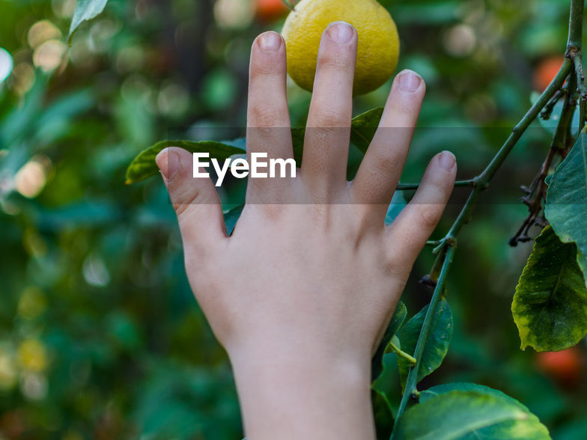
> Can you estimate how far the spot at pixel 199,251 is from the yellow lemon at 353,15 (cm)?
14.4 cm.
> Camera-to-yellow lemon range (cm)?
59.1 cm.
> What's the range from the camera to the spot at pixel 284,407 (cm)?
53.4 cm.
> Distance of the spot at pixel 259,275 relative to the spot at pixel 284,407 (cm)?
6.4 cm.
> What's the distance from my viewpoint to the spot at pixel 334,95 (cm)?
55.9 cm.
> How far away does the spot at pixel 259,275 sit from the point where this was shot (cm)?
55.4 cm.
